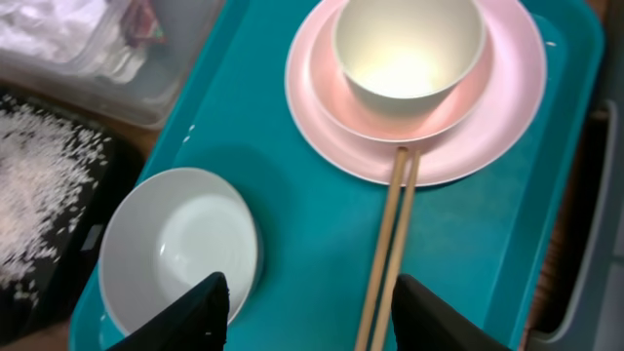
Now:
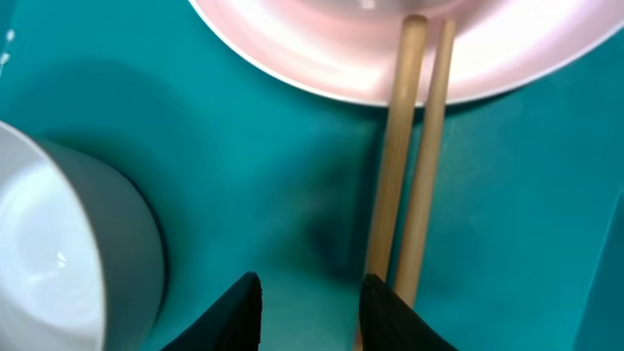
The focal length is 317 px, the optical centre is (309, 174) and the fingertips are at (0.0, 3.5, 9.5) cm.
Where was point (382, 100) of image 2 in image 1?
[386, 182]
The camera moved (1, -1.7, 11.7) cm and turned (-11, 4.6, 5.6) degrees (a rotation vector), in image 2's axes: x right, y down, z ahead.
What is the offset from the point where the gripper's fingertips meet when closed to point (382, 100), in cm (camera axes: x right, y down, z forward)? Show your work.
Match in image 1: (386, 182)
Lens distortion: small
With the camera's turn undone = (386, 182) rotated by (11, -4.6, -5.6) degrees = (358, 115)
Disparity in x = 358 - 382 = -24 px
Pixels from centre = 358 - 309 = 49 px
Depth = (focal length * move right - pixels from centre * move ahead) / disparity = (317 * 1 - 49 * 11.7) / (-24) = (317 - 573.3) / (-24) = -256.3 / (-24) = 10.7 cm
Right of the camera = (x - centre x) * depth / focal length = (382 - 309) * 10.7 / 317 = 2.5 cm
Down from the camera = (y - centre y) * depth / focal length = (100 - 174) * 10.7 / 317 = -2.5 cm
Offset = (right, down, depth) - fingertips = (2.5, -2.5, 10.7) - (0.0, 3.5, 9.5) = (2.5, -6.0, 1.2) cm
If I closed now, would that point be between the fingertips? no
